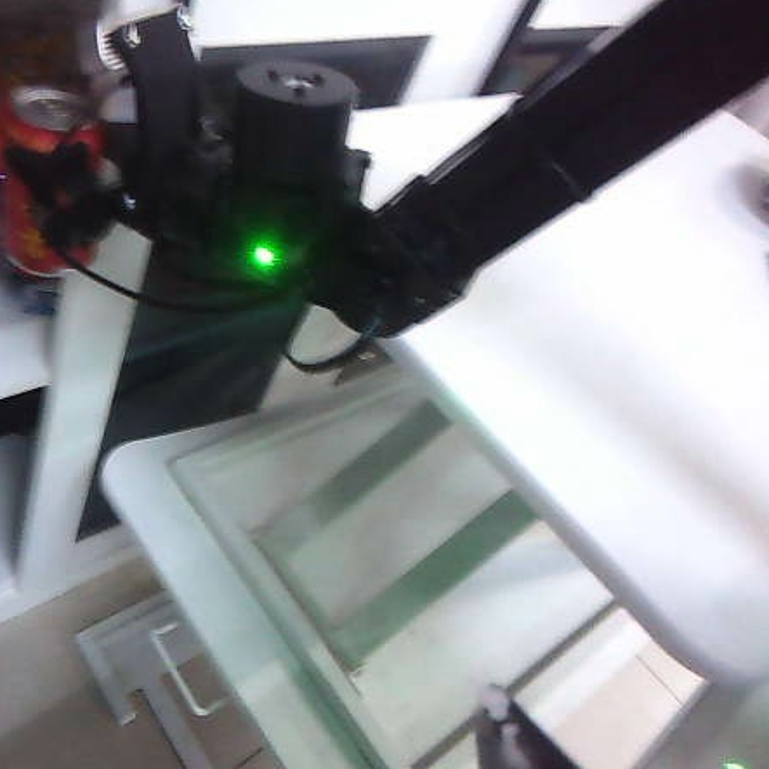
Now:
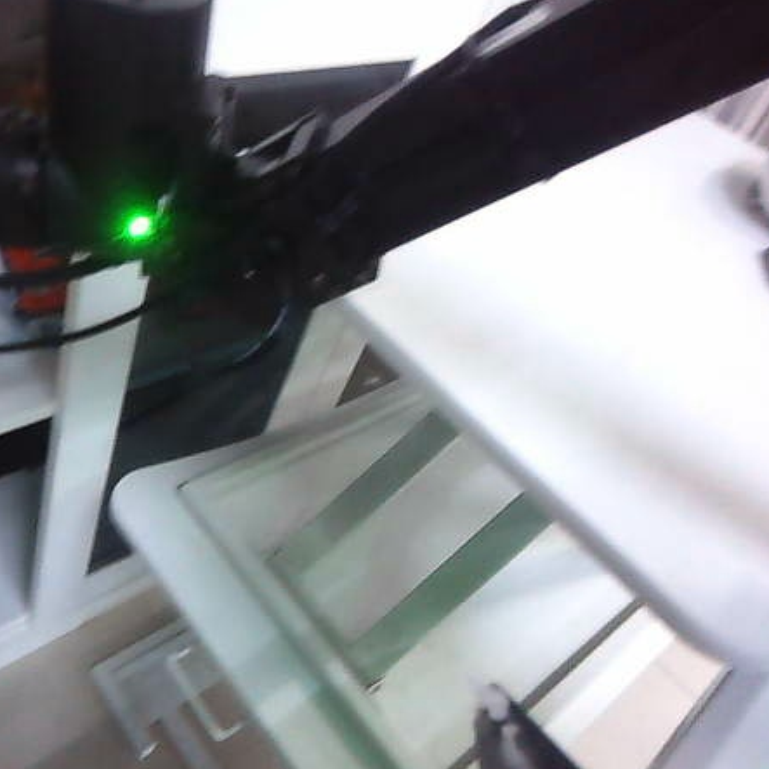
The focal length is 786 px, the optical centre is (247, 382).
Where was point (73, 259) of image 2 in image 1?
moved
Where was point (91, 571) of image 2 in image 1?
[78, 539]
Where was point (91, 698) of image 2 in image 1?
[74, 664]
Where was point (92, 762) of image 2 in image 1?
[72, 727]
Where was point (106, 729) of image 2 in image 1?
[88, 695]
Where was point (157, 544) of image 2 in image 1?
[145, 516]
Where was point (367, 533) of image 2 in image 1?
[356, 517]
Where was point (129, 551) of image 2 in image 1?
[117, 521]
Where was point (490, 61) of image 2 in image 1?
moved
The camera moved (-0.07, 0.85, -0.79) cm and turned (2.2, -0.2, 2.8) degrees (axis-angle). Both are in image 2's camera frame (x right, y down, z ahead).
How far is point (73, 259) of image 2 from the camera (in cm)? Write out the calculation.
In image 1: it moved, so can't triangulate
Depth ≈ 34.4 cm
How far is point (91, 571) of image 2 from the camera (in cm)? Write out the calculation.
In image 1: (78, 539)
Lens distortion: small
Without the rotation = (78, 539) rotated by (-2.2, 0.2, -2.8) degrees = (88, 579)
Parallax in y = 579 − 571 = 8 px, too small to triangulate
Depth ≈ 101.5 cm
